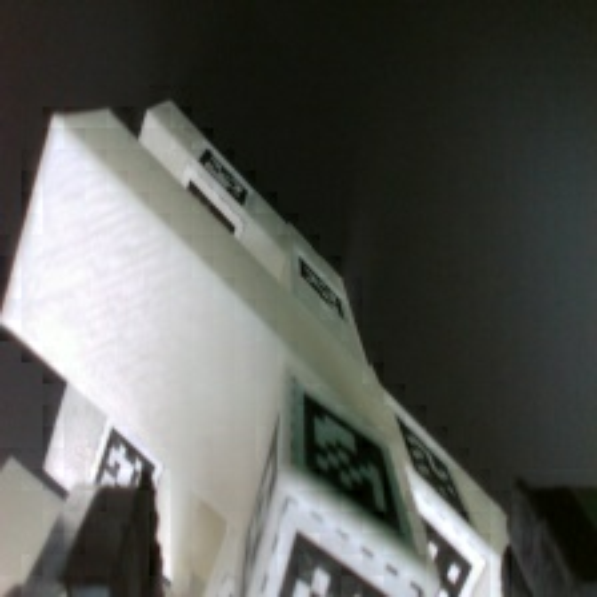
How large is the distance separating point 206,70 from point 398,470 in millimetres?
136

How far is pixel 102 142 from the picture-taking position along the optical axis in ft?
0.330

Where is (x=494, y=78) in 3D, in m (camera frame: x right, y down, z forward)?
(0.088, -0.055, 0.194)

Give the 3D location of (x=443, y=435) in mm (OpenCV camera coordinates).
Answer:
(73, 41, 219)

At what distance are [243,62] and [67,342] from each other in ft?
0.365

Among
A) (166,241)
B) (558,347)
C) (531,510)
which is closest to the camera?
(531,510)

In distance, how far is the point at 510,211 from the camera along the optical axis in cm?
20.3

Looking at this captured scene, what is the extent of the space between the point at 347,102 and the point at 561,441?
0.152 m

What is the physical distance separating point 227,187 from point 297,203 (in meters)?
0.036

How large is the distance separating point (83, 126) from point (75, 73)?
0.330ft

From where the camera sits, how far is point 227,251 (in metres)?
0.115

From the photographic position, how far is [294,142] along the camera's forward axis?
0.632ft

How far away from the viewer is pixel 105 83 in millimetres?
184

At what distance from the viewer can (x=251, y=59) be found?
186 millimetres

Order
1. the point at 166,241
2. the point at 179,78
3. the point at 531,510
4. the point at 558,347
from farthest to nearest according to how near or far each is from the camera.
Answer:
the point at 558,347, the point at 179,78, the point at 166,241, the point at 531,510

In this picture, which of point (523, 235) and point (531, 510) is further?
point (523, 235)

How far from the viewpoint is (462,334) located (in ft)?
0.692

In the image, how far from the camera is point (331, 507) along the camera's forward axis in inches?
2.89

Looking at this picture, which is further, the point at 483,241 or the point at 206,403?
the point at 483,241

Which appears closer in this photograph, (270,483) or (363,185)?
(270,483)

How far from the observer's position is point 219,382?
0.105 m

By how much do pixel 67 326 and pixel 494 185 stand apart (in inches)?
7.13

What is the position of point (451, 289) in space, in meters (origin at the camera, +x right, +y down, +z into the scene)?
(0.073, -0.001, 0.207)
